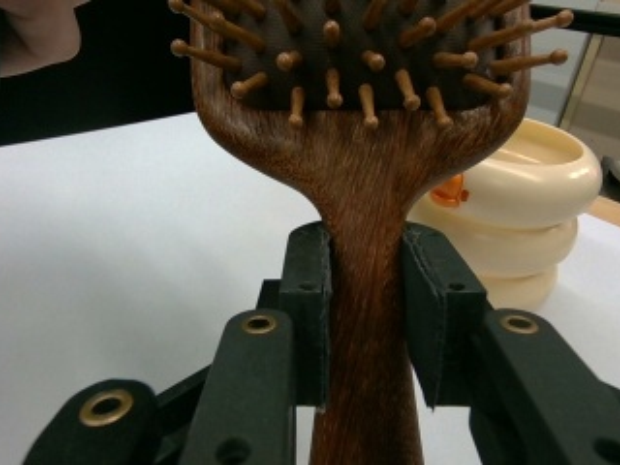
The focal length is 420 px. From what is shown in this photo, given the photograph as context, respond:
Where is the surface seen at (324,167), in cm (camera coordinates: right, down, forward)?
(0.3, -1.4, 8.9)

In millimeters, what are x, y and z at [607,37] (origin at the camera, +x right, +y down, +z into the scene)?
(825, -541, 1125)

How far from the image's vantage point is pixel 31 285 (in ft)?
0.87

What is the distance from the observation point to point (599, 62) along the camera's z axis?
1.16 meters

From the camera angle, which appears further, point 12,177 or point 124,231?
point 12,177

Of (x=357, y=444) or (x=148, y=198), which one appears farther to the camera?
(x=148, y=198)

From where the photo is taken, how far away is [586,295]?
0.27 meters

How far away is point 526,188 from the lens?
7.70 inches

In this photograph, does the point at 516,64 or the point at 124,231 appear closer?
the point at 516,64

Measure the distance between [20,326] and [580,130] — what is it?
58.51 inches

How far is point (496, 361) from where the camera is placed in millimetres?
62

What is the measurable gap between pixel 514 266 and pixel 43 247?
0.989ft

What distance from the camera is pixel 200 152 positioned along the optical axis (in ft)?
1.43

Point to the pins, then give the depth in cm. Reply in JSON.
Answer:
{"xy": [334, 37], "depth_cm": 8.3}

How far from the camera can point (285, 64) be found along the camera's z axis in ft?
0.28

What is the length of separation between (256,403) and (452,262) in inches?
1.82

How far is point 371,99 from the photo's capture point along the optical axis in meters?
0.09
